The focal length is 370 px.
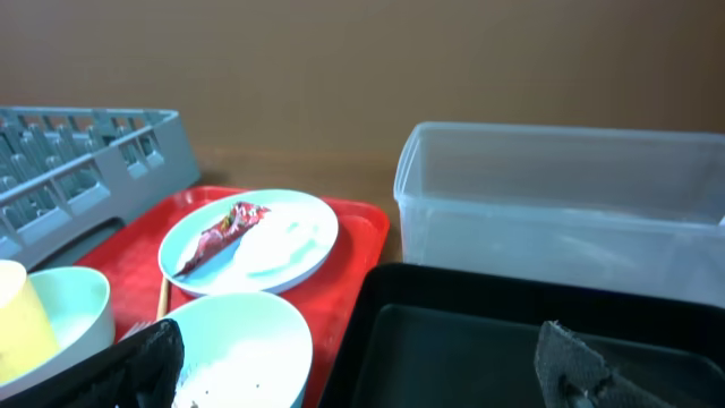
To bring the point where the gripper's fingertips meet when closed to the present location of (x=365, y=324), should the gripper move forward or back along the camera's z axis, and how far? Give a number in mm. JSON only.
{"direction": "forward", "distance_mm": 183}

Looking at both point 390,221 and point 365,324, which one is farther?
point 390,221

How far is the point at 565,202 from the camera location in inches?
16.63

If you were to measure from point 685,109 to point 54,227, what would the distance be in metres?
0.78

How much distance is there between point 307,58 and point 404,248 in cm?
38.3

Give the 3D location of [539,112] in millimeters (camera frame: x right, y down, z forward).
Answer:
(267, -134, 541)

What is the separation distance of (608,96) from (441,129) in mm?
289

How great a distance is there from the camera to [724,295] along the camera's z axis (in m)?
0.26

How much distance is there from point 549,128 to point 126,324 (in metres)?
0.45

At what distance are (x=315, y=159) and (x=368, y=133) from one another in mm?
98

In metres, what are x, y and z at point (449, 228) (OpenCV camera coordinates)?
(0.069, 0.019, 0.282)

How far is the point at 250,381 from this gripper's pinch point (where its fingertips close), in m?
0.20

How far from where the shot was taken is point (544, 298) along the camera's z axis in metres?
0.28

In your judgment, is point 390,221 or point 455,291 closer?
point 455,291

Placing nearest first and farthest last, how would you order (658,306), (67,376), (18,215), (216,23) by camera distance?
(67,376), (658,306), (18,215), (216,23)

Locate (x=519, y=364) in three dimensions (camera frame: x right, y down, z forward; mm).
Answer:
(116, 116, 264)

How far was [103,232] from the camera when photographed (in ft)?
1.35

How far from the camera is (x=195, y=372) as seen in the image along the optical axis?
260mm

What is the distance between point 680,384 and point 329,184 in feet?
1.35

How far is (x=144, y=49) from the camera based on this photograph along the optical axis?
24.12 inches

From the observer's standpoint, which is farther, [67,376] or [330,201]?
[330,201]

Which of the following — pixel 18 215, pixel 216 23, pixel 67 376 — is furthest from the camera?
pixel 216 23

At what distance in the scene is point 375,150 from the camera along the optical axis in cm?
62.1

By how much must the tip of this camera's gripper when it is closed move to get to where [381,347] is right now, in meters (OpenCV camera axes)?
(0.017, 0.076, 0.188)

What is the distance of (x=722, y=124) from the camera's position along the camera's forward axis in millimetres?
502

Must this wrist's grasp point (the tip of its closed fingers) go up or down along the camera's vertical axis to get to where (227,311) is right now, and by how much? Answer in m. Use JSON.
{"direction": "down", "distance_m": 0.045}

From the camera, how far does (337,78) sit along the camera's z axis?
57.4 cm
